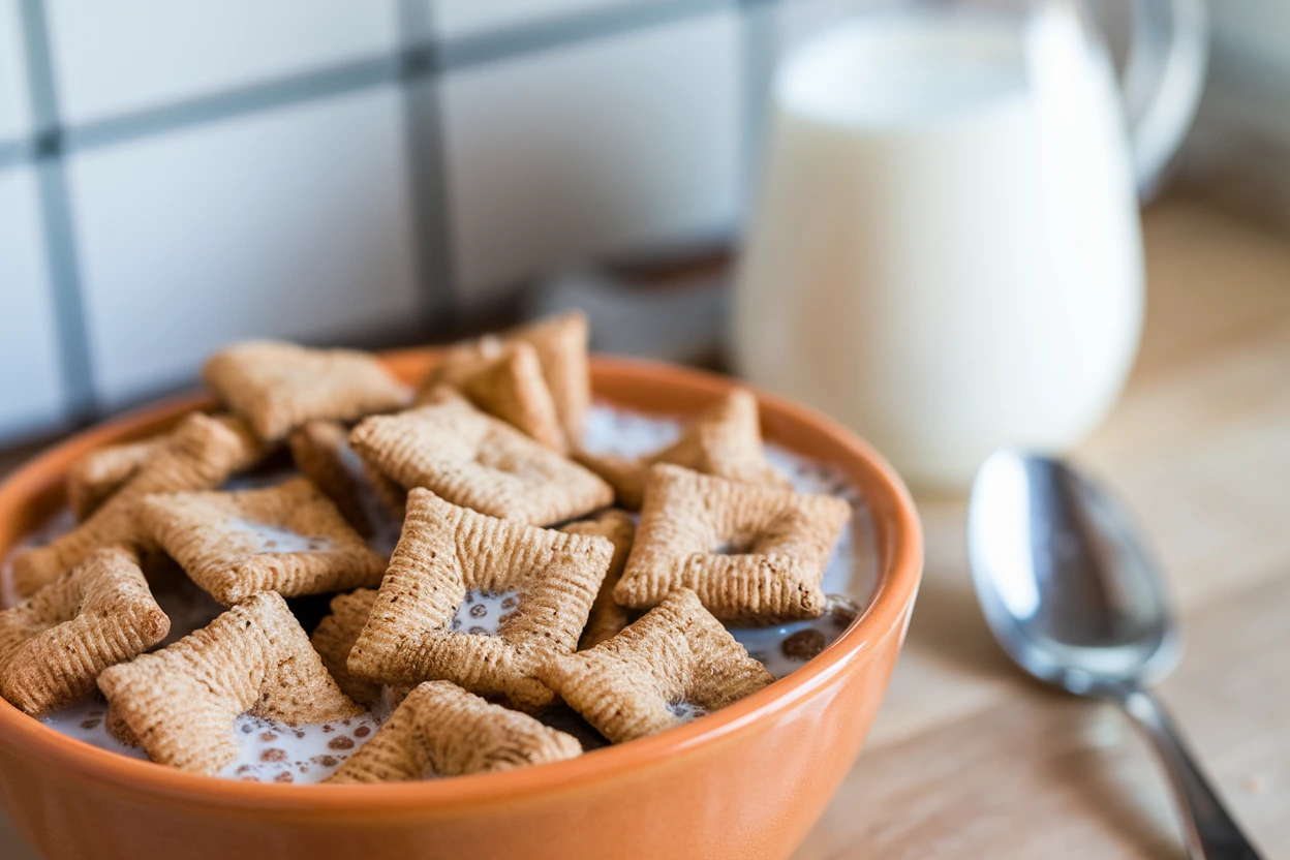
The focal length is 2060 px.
Query: How do the spoon bowl @ column 1066, row 577 and the square cereal piece @ column 222, row 684 compare, which is closer to the camera?
Result: The square cereal piece.
Query: What distance separates the square cereal piece @ column 222, row 684 from the spoon bowl @ column 1066, row 577?
Result: Approximately 16.7 cm.
